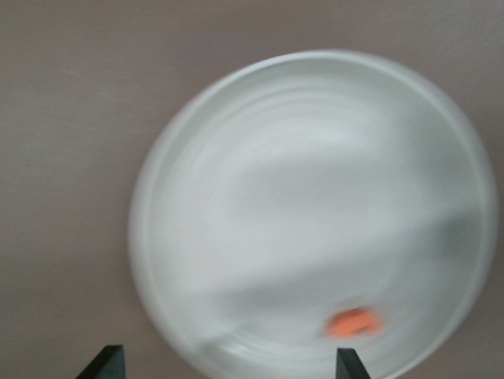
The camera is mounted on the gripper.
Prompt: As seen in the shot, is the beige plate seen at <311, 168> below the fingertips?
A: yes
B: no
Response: B

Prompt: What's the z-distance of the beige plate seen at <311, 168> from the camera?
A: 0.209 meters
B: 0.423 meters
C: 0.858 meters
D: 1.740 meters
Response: A

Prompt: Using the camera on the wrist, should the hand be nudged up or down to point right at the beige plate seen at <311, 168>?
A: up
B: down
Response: A

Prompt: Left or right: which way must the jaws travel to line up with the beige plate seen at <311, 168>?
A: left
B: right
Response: B

